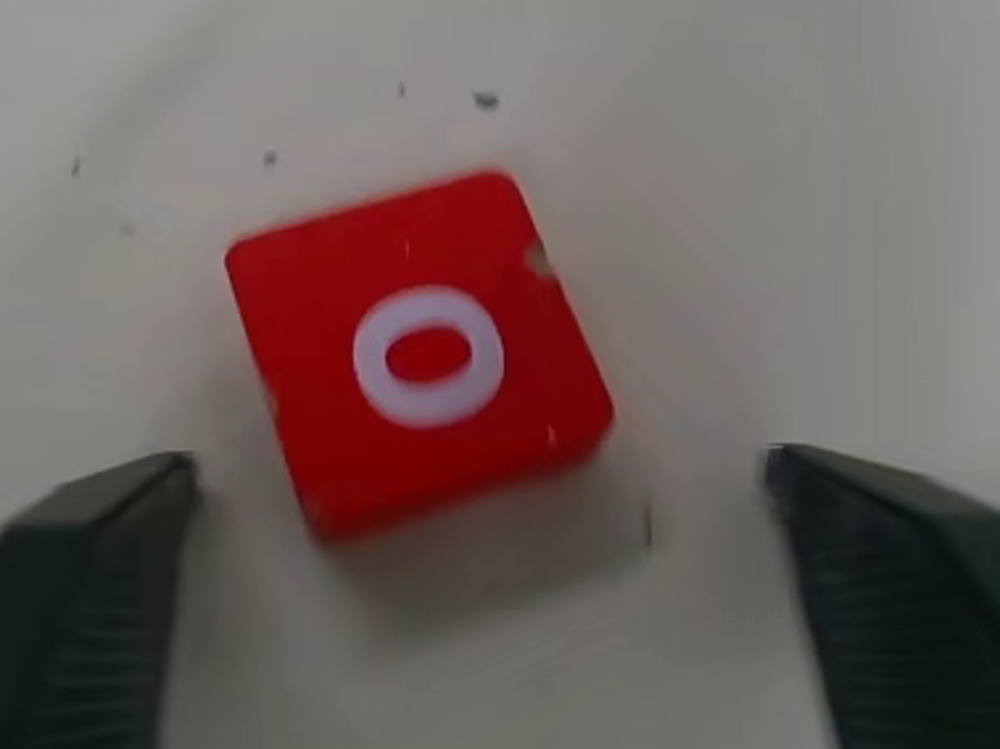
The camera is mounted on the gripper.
Check whether the red block near (418, 346) measures more than 5.5 cm from side to side. Answer in JSON.
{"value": false}
Need depth of the red block near (418, 346) from the camera. Measure in centimetres. Answer in JSON.
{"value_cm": 10.2}
